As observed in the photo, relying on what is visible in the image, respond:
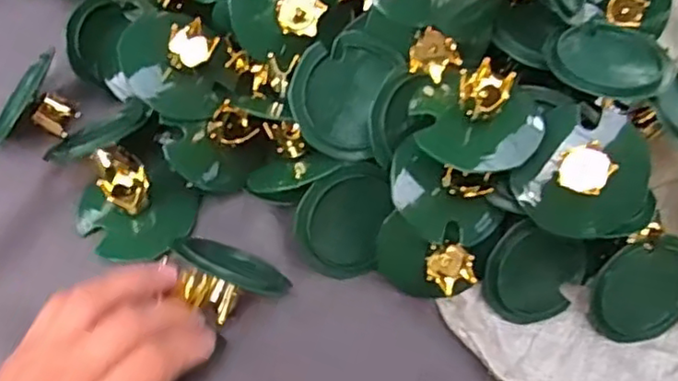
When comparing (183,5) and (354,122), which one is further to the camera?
(183,5)

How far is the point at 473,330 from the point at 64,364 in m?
0.241

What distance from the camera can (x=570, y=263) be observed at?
42.3cm

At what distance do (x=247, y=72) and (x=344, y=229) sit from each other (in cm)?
13.0

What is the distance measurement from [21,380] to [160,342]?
0.062 meters

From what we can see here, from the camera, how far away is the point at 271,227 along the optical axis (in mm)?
434

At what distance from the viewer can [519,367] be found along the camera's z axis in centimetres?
40.5

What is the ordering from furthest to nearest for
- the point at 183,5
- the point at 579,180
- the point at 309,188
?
the point at 183,5 → the point at 309,188 → the point at 579,180

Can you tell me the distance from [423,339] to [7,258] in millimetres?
261

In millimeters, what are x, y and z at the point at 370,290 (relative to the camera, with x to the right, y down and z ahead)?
(20, 63, 409)

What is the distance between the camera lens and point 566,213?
1.277 feet

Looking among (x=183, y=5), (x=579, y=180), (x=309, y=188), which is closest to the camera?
(x=579, y=180)

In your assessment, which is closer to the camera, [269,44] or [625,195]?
[625,195]

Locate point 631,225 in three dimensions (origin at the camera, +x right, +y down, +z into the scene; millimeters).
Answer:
(175, 21, 385)

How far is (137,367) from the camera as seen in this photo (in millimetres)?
295

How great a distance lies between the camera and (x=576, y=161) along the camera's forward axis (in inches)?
14.20

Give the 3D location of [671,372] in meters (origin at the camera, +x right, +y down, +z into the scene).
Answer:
(0.215, 0.118, 0.418)

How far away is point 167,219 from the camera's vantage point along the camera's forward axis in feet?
1.458

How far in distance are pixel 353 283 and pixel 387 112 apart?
0.363 feet

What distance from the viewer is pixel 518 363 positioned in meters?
0.407

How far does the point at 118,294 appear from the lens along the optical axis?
1.032 ft

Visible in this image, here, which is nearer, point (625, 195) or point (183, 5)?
point (625, 195)

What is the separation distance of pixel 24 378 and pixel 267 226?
0.182 meters
